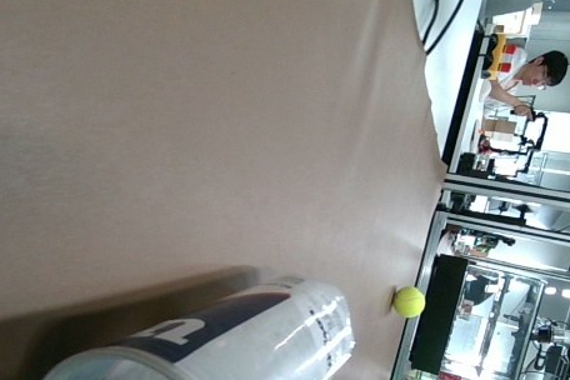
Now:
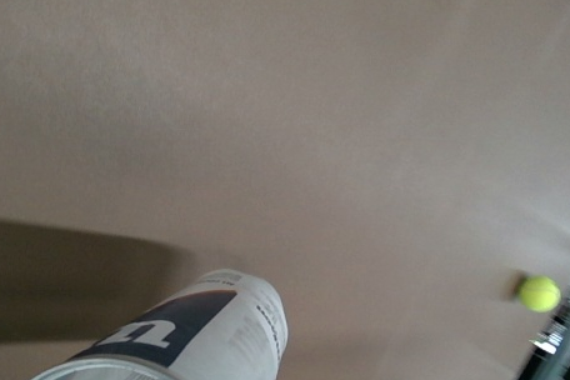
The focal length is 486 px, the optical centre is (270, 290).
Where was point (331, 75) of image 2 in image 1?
[311, 166]
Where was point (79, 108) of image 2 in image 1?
[162, 257]
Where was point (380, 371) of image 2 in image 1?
out of view
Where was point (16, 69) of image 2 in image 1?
[119, 235]
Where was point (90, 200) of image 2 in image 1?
hidden
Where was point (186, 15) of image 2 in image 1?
[234, 141]
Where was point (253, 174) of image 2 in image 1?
[267, 273]
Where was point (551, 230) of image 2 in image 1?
[407, 246]
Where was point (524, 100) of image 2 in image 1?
[397, 151]
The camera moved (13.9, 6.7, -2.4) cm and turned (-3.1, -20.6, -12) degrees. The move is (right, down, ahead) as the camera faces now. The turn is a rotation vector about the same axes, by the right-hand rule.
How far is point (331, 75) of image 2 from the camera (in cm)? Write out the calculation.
Same point in image 1: (311, 166)
Lens distortion: small
Without the rotation = (311, 166) rotated by (3.1, 20.6, 12) degrees = (535, 154)
Parallax in x = 535 − 331 = 204 px
Pixels from centre = 535 − 270 = 265 px
Depth = (focal length × move right − pixels from centre × move ahead) / parallax = (486 × 13.9 − 265 × (-2.4)) / 204 = (6755.4 − (-636)) / 204 = 7391.4 / 204 = 36.2 cm
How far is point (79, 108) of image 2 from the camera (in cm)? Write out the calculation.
Same point in image 1: (162, 257)
Lens distortion: small
Without the rotation = (162, 257) rotated by (3.1, 20.6, 12) degrees = (350, 228)
Parallax in x = 350 − 79 = 271 px
Pixels from centre = 350 − 270 = 80 px
Depth = (focal length × move right − pixels from centre × move ahead) / parallax = (486 × 13.9 − 80 × (-2.4)) / 271 = (6755.4 − (-192)) / 271 = 6947.4 / 271 = 25.6 cm
